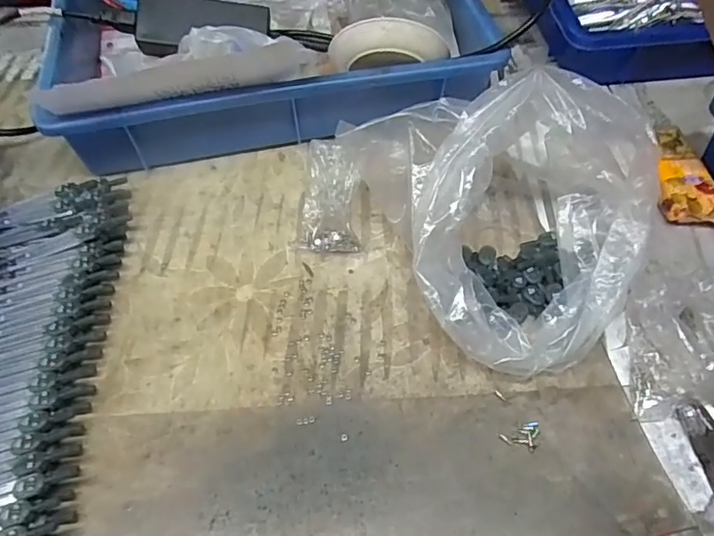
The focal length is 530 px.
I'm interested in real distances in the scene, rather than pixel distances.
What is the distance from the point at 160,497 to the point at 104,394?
0.293 feet

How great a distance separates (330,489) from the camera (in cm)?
34.7

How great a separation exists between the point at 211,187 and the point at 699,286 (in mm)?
417

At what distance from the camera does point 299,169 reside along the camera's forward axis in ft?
1.715

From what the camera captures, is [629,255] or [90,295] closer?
[629,255]

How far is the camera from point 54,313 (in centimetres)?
41.2

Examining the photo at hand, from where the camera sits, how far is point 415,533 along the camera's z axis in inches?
12.96

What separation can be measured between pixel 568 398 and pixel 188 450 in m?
0.272

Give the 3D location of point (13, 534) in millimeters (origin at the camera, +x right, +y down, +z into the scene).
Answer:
(-202, 157, 323)

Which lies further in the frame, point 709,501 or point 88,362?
point 88,362

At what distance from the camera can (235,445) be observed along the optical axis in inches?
14.50

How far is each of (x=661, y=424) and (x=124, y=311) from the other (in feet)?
1.362

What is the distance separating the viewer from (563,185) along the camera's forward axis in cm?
45.2

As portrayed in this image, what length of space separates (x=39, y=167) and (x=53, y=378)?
0.249 meters

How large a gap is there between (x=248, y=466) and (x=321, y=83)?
0.327 m

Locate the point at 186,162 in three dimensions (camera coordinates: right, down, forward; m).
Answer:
(-0.167, -0.103, 0.529)

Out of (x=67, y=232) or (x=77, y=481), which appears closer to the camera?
(x=77, y=481)

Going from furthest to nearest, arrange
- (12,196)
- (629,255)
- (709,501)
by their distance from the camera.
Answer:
(12,196), (629,255), (709,501)

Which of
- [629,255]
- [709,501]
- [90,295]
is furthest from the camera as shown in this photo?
[90,295]

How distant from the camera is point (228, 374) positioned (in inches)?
15.75

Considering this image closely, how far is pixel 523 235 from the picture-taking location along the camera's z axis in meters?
0.466

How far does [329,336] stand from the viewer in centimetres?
41.6

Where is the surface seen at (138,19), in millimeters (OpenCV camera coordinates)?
(-211, -241, 525)
